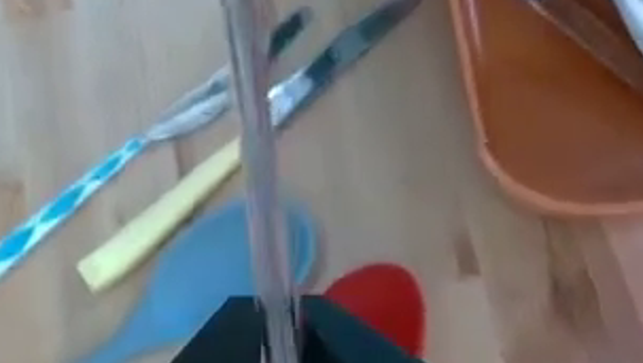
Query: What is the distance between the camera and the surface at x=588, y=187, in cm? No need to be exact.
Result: 32 cm
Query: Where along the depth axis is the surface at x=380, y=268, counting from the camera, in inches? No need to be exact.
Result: 12 in
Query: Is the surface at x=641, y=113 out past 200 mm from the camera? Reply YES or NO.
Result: YES
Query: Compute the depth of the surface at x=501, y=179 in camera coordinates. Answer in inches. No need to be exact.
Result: 10 in
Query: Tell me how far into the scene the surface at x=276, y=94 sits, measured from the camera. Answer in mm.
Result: 348 mm
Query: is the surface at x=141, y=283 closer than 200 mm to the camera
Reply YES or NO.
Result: NO
